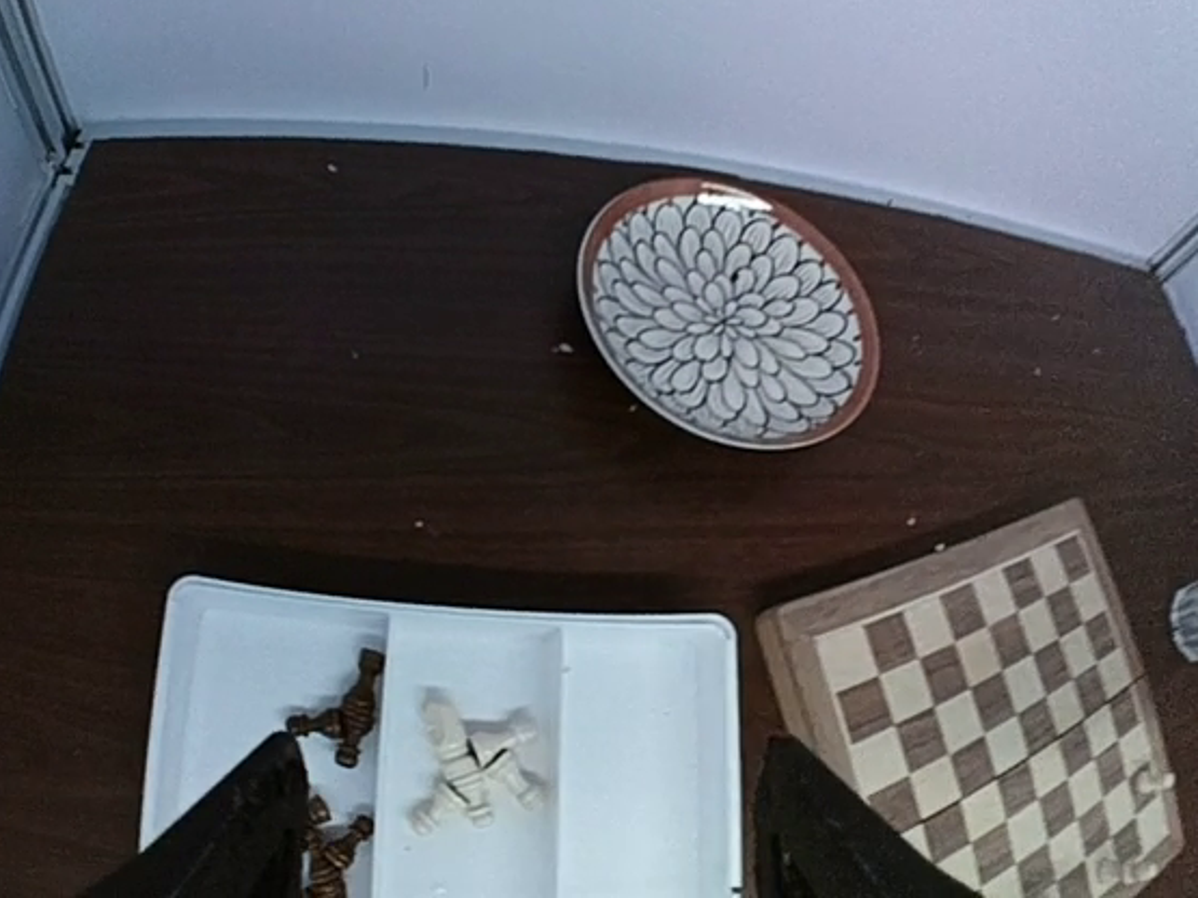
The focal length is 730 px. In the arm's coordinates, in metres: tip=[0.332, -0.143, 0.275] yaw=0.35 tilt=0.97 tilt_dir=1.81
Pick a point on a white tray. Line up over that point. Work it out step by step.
White tray: pixel (629, 698)
Where the gripper would land: (447, 787)
Error right in the picture ≈ 0.090 m
Error up in the picture ≈ 0.046 m
Picture right, in the arm's axes = (cos(yaw), sin(yaw)) = (cos(0.35), sin(0.35)) = (0.939, 0.343)
Picture up, in the arm's axes = (-sin(yaw), cos(yaw)) = (-0.343, 0.939)
Move = error right × picture right + error up × picture up = 0.090 × (0.939, 0.343) + 0.046 × (-0.343, 0.939) = (0.069, 0.074) m
Goal = tip + move = (0.332, -0.143) + (0.069, 0.074) = (0.401, -0.069) m
Distance to move = √(0.069² + 0.074²) = 0.101 m
Lined up already (within 0.02 m)? 0.101 ≥ 0.02, so no
